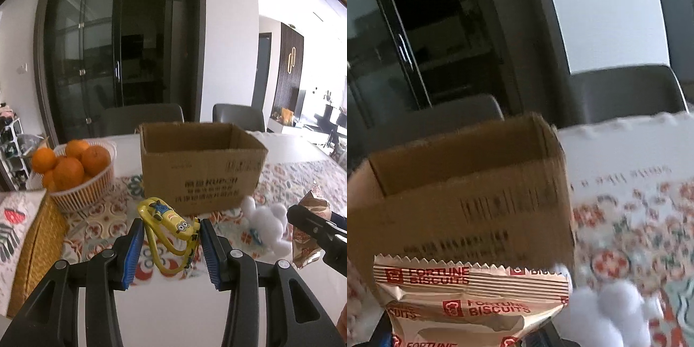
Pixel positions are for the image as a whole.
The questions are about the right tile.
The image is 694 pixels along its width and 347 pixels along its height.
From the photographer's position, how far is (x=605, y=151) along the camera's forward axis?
0.59 m

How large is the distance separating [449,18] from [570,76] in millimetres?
2838

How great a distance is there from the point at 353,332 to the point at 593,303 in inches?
11.27

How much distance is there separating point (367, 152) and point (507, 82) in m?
1.14

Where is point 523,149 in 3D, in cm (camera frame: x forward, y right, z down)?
(39.1, 0.4, -3.0)

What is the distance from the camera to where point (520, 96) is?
174.3 cm

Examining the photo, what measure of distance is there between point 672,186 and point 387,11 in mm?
1482

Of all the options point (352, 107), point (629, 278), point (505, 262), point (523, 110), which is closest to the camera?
point (505, 262)

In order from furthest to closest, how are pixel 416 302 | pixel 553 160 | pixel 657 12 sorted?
pixel 657 12 → pixel 553 160 → pixel 416 302

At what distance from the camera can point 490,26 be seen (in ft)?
5.10

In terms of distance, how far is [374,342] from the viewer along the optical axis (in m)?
0.08

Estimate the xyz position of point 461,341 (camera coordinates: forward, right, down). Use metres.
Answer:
(0.084, -0.017, 0.052)

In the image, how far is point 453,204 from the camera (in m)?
0.25

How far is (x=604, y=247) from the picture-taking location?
1.194 ft

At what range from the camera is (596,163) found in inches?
21.80

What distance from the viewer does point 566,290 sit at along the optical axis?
4.09 inches

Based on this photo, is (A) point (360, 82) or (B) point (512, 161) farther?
(A) point (360, 82)

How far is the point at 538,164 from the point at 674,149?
1.431ft

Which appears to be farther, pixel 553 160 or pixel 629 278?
pixel 629 278

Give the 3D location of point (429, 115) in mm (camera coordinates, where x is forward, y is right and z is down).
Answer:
(719, -214, -147)

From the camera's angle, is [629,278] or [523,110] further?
[523,110]

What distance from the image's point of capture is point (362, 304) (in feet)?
1.11

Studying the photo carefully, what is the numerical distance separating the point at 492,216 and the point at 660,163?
1.277 ft
